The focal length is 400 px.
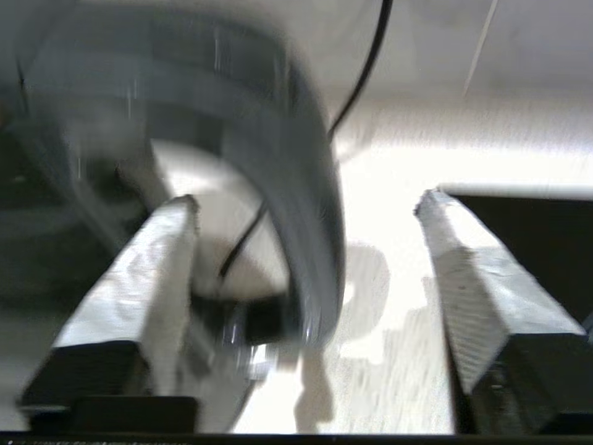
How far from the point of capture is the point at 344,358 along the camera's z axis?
268 millimetres

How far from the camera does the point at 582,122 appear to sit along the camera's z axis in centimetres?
34.6

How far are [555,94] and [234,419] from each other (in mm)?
341

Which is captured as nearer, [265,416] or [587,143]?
[265,416]

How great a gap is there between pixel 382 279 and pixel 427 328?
0.05m

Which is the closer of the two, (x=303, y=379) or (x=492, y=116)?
(x=303, y=379)

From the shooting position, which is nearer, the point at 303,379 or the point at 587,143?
the point at 303,379

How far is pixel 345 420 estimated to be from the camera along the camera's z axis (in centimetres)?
24.5

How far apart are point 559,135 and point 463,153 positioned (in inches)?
3.04

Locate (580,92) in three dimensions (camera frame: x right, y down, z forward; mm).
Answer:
(222, -102, 329)

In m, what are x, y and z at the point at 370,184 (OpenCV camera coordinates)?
(0.063, -0.033, 0.351)

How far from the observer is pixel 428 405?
248 mm

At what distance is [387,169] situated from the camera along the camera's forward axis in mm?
359

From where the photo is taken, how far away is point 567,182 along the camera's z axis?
1.118 ft

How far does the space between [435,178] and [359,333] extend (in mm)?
154

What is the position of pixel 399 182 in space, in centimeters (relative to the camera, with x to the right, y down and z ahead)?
(8.8, -3.4, 35.1)

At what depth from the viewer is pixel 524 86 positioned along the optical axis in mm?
326

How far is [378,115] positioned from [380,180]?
0.06 meters

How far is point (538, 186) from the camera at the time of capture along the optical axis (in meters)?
0.34

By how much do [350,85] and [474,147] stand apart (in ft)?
0.41

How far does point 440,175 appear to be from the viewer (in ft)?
1.16
